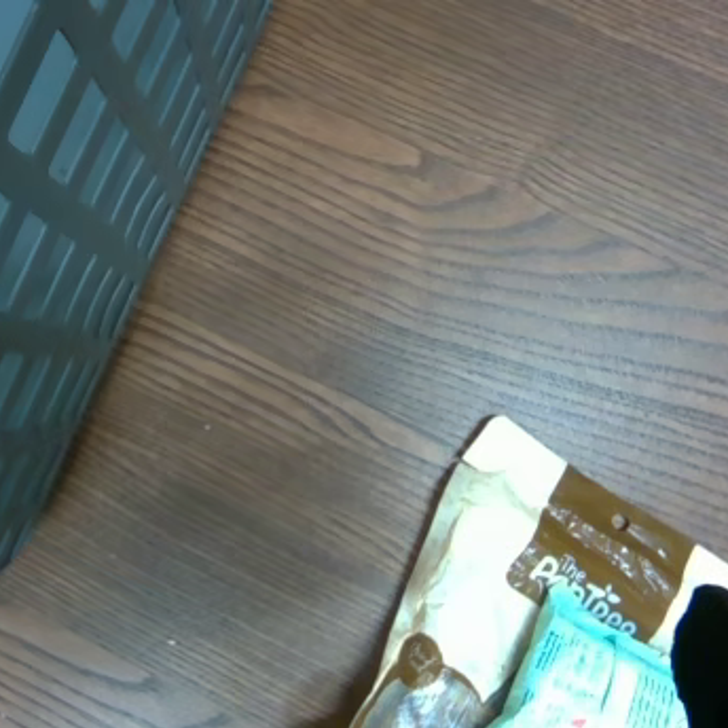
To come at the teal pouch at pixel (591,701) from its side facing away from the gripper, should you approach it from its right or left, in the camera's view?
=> right
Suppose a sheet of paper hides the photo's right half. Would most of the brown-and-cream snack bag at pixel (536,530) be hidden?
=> yes
